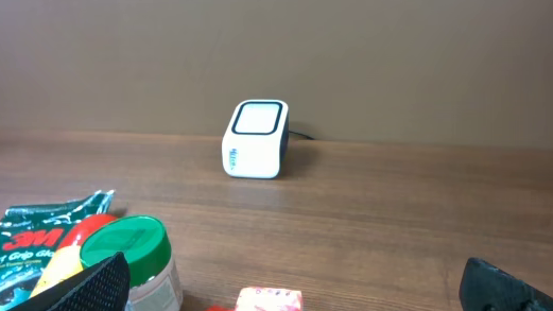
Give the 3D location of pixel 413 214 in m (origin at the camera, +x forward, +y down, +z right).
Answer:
(0.420, 0.074, 0.170)

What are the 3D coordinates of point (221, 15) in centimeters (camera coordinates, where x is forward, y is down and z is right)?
(58.7, -24.0, -9.4)

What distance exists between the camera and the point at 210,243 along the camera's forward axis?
15.76 inches

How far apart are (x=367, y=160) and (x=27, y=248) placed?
18.26 inches

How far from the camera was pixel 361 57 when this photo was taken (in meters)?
0.56

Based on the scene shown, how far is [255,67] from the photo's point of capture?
614 millimetres

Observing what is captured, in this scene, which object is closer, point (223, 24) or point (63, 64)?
point (223, 24)

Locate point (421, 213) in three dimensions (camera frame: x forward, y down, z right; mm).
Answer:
(418, 72, 181)

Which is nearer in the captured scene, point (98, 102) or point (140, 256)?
point (140, 256)

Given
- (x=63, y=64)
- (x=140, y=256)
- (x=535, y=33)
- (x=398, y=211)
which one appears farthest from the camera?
(x=63, y=64)

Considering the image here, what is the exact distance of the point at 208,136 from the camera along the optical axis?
2.279 ft

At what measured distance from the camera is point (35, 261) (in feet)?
1.23

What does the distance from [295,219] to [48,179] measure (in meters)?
0.42

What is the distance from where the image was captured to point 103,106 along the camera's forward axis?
73.7cm

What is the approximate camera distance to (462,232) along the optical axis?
1.254ft

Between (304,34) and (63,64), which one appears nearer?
(304,34)

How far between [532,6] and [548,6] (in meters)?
0.02

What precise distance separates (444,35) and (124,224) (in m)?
0.51

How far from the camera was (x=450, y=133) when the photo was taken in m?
0.58

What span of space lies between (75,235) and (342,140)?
1.459 feet

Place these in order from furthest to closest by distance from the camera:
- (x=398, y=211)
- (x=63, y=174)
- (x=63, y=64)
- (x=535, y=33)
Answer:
(x=63, y=64)
(x=63, y=174)
(x=535, y=33)
(x=398, y=211)

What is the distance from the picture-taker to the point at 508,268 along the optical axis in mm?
330

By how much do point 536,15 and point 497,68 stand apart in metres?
0.09
